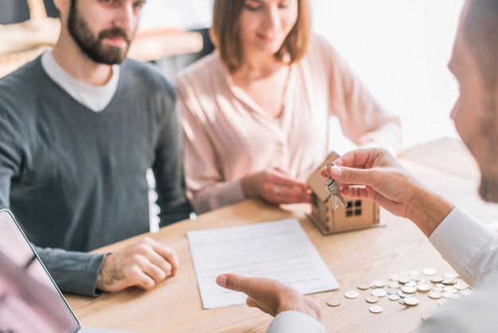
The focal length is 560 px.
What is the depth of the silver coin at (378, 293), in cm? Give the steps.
Opposite edges: (370, 292), (387, 292)
Real size ≈ 3.5 cm
Apparent size = 387 - 370 = 17 px
Depth = focal length * real size / apparent size = 560 * 3.5 / 17 = 115.3 cm
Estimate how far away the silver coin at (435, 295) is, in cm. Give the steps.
Opposite edges: (427, 293), (442, 296)
Real size ≈ 3.1 cm
Apparent size = sqrt((442 - 427)^2 + (296 - 293)^2) = 15 px
Depth = focal length * real size / apparent size = 560 * 3.1 / 15 = 115.7 cm
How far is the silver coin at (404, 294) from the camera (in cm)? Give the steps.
Opposite edges: (397, 292), (412, 295)
Real size ≈ 3.2 cm
Apparent size = sqrt((412 - 397)^2 + (295 - 292)^2) = 15 px
Depth = focal length * real size / apparent size = 560 * 3.2 / 15 = 119.5 cm
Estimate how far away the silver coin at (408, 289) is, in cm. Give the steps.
Opposite edges: (400, 289), (416, 290)
Real size ≈ 3.4 cm
Apparent size = sqrt((416 - 400)^2 + (290 - 289)^2) = 16 px
Depth = focal length * real size / apparent size = 560 * 3.4 / 16 = 119.0 cm
